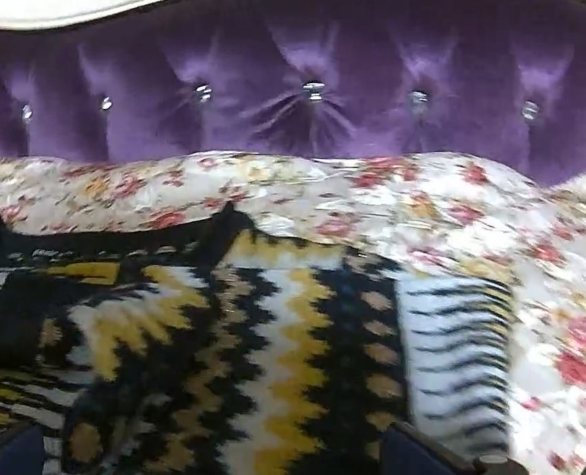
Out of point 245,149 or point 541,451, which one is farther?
point 245,149

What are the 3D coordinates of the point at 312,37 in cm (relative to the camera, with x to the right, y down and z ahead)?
(1.8, -15.5, 38.2)

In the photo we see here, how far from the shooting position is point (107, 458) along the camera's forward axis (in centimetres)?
15.4

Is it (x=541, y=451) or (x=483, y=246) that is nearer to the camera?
(x=541, y=451)

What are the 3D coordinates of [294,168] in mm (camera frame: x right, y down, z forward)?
(2, -50, 378)

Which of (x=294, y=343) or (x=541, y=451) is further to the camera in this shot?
(x=294, y=343)

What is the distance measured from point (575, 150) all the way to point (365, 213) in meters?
0.20

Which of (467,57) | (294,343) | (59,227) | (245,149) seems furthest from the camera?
(245,149)

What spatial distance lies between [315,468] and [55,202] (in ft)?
0.96

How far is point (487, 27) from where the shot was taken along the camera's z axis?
358mm

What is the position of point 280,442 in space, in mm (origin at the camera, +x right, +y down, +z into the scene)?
(-3, 67, 163)

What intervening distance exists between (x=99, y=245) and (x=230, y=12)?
22.1cm

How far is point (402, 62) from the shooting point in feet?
1.24

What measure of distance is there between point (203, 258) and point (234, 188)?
104mm

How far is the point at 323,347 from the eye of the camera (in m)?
0.20

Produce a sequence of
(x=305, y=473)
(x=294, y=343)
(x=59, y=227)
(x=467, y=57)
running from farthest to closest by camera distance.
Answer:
(x=467, y=57), (x=59, y=227), (x=294, y=343), (x=305, y=473)

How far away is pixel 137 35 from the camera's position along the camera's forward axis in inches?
16.15

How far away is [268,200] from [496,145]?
0.19 metres

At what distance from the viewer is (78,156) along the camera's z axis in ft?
1.49

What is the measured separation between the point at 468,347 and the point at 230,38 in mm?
306

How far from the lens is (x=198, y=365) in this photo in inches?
7.74

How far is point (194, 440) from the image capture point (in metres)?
0.16

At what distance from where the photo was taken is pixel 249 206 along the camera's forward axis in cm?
33.7
